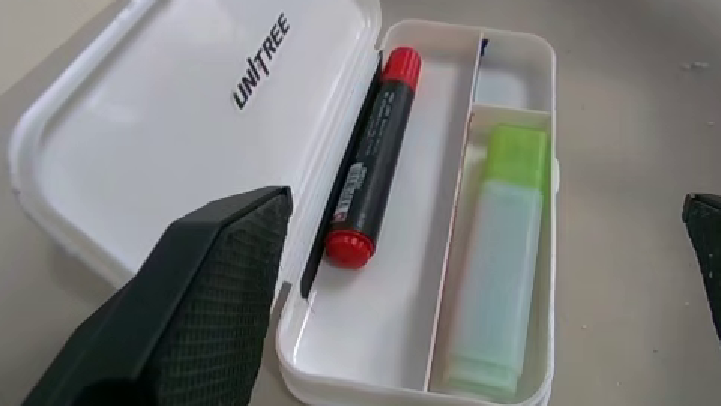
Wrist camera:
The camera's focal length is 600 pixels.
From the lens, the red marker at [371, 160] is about 0.23 m away.
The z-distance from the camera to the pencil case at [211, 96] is 0.18 m.
